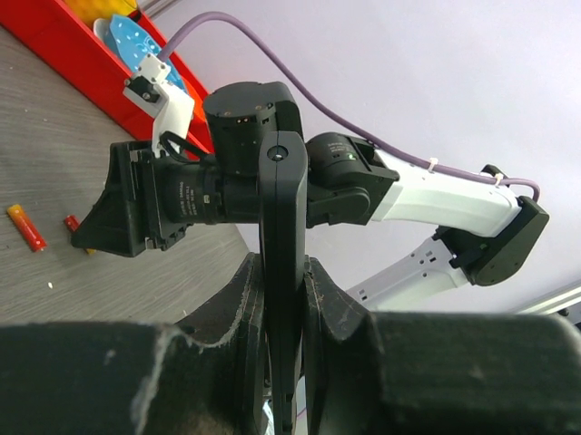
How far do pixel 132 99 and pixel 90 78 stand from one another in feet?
0.77

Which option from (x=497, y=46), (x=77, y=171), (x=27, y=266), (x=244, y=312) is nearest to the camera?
(x=244, y=312)

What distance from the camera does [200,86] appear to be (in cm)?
80.2

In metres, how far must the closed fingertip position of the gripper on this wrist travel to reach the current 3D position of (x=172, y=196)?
0.19

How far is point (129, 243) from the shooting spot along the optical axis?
311 mm

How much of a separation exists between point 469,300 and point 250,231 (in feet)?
1.72

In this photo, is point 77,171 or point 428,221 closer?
point 428,221

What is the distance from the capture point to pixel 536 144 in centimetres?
74.6

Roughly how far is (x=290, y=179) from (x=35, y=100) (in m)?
0.44

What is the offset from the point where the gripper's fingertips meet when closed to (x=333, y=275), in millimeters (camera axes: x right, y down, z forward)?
(103, 114, 697)

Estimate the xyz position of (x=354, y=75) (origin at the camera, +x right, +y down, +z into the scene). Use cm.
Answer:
(14.0, -32.0, 78.8)

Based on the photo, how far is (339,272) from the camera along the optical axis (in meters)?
0.84

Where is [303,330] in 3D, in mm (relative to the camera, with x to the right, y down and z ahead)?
(4, 34, 109)

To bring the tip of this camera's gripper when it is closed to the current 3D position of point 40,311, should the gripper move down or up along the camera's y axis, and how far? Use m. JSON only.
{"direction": "down", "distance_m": 0.056}

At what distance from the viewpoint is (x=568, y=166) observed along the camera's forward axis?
741 mm

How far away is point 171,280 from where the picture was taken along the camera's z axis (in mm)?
470

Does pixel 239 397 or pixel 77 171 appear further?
pixel 77 171

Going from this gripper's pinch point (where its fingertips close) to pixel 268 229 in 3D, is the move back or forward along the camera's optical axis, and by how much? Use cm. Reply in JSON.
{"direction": "back", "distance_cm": 5.7}

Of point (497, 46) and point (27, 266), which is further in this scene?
point (497, 46)

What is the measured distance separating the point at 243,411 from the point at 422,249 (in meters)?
0.45

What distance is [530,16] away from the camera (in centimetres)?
72.1

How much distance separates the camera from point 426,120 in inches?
30.54

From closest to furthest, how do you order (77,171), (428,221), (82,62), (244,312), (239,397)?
(239,397)
(244,312)
(428,221)
(77,171)
(82,62)

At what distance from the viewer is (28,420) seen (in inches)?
1.12

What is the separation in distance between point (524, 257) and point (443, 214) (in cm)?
14.0

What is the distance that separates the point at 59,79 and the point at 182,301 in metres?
0.33

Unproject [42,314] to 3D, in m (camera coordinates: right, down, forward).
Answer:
(-0.200, 0.077, 0.282)
